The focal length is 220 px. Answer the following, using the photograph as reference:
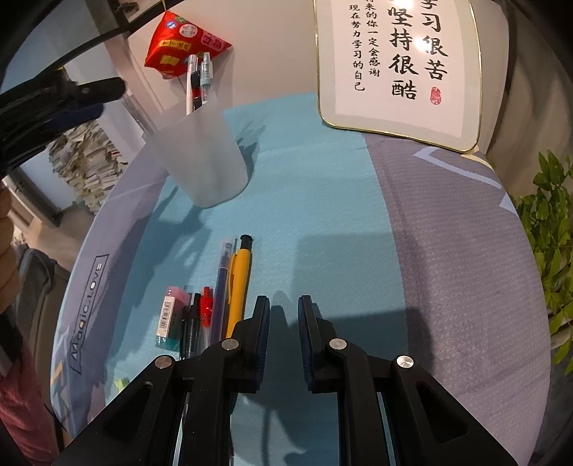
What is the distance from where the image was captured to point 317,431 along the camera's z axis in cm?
9.3

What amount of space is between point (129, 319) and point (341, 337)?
0.186 metres

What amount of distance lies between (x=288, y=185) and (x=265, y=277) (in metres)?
0.090

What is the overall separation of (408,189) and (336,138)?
0.338 ft

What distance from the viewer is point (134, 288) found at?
0.180m

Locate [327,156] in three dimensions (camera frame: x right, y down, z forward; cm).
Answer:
(4.3, -8.9, 20.9)

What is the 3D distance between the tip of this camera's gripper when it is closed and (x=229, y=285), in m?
0.049

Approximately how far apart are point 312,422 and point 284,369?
0.039m

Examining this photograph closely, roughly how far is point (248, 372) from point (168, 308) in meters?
0.100

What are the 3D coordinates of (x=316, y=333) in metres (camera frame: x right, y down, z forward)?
(0.013, 0.037, 0.085)

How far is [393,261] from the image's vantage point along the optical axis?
0.139 metres

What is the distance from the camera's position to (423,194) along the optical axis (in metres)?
0.160

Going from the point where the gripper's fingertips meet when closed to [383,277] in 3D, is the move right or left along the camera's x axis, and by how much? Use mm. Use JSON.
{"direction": "right", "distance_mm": 65}

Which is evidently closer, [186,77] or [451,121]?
[451,121]

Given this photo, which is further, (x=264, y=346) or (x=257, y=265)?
(x=257, y=265)

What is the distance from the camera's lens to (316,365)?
0.071 m

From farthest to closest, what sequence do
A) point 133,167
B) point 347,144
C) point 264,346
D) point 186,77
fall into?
point 186,77
point 133,167
point 347,144
point 264,346

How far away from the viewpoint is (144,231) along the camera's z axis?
0.220 metres

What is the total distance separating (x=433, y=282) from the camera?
0.123 metres

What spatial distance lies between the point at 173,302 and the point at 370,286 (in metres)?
0.137

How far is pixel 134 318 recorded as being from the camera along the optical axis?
0.532 feet

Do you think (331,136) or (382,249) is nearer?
(382,249)

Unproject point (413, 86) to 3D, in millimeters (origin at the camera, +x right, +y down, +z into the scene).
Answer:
(136, -167, 159)

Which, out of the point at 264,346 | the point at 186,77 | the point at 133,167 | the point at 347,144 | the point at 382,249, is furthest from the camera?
the point at 186,77

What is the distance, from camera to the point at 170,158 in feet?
0.510

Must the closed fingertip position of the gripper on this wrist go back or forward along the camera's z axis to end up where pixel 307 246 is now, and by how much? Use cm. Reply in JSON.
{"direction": "forward", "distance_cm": 3.2}

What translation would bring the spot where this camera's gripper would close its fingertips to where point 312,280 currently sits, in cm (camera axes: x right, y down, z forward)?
(1.7, -1.2, 1.8)
